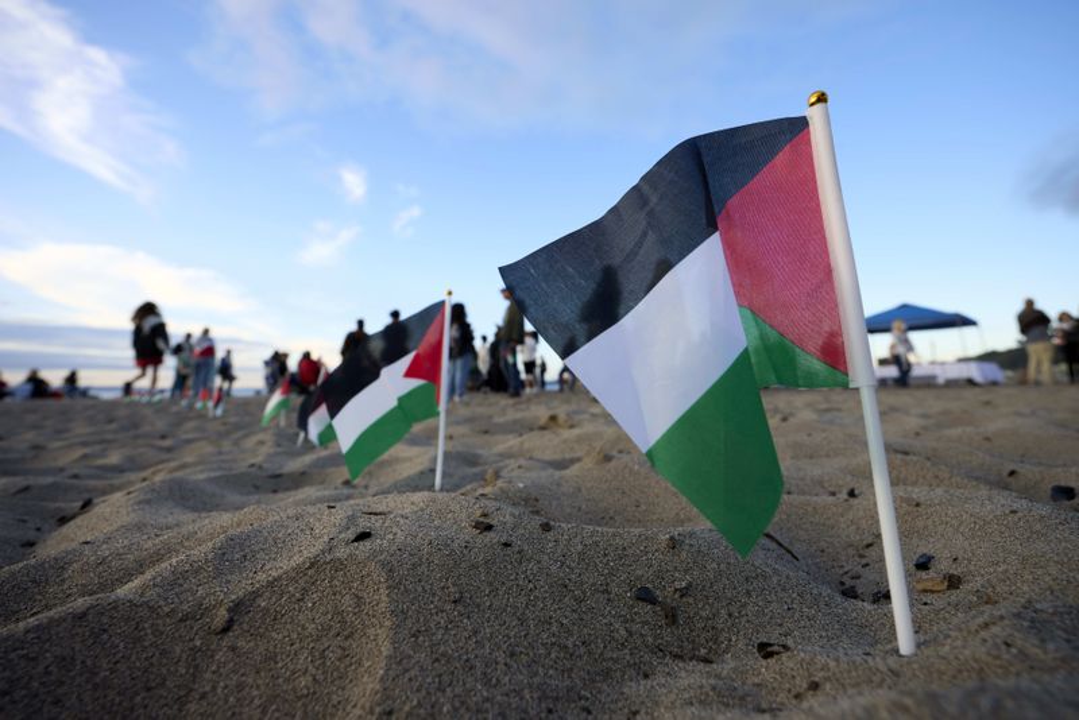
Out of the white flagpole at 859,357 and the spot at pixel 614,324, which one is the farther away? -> The spot at pixel 614,324 lies farther out.
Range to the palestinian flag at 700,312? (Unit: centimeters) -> It's 36.1 centimeters away.
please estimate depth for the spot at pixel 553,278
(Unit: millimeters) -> Around 395 millimeters.
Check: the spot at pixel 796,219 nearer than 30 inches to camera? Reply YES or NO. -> YES
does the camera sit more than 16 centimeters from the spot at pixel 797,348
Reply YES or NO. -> YES
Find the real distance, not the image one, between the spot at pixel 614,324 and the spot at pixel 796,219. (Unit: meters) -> ~0.109 meters
